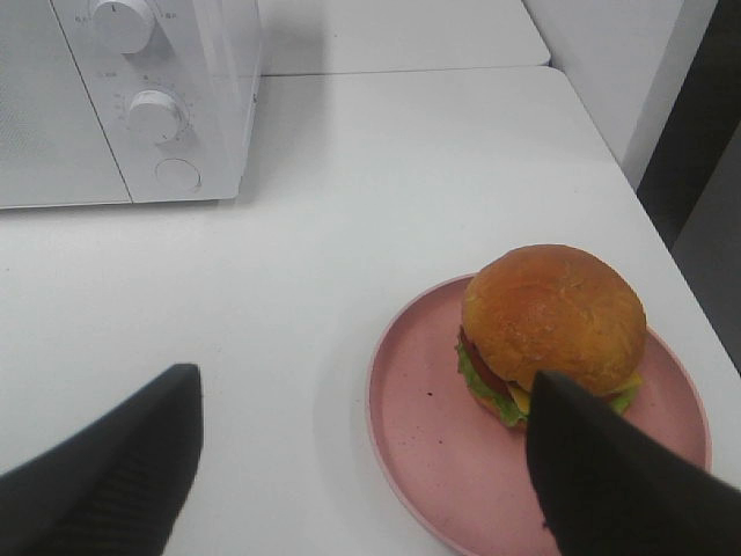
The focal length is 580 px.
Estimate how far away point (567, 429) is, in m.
0.108
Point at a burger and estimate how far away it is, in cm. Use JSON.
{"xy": [547, 307], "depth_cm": 30.1}
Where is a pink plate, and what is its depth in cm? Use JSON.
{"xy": [452, 460], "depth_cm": 34.4}
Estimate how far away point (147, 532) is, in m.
0.087
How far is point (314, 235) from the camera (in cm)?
49.1
